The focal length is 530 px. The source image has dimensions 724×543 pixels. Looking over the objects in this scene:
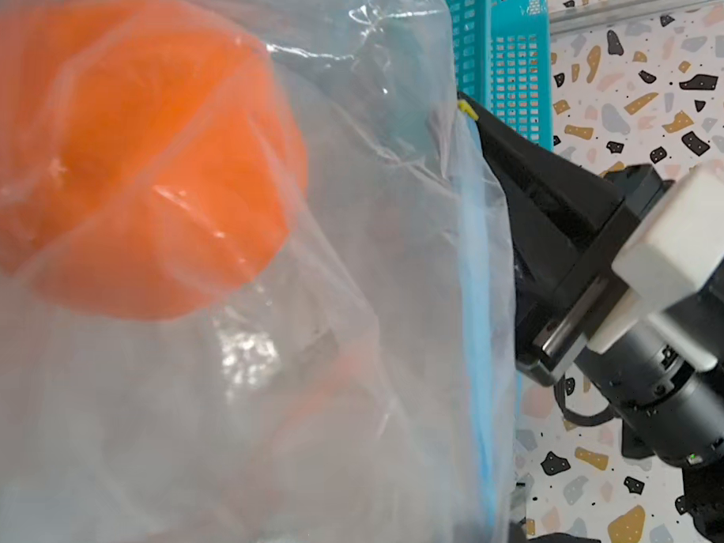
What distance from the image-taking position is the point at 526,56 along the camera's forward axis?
61.4 centimetres

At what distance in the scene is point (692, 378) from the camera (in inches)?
8.31

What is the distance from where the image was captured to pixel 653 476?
69.4cm

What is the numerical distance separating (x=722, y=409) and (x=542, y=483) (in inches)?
24.36

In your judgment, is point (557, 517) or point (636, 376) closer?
point (636, 376)

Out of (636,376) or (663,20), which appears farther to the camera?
(663,20)

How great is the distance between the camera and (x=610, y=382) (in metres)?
0.23

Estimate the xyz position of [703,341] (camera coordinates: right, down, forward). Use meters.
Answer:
(0.098, 0.019, 0.136)

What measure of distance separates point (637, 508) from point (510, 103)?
559 millimetres

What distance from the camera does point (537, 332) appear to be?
203 millimetres

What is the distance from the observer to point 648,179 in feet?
0.62

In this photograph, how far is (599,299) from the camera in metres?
0.19

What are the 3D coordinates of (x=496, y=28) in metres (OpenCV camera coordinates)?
(0.170, -0.286, 0.638)

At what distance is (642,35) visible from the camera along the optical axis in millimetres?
805

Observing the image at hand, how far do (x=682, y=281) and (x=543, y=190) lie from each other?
8.2cm

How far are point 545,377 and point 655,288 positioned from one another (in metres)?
0.07
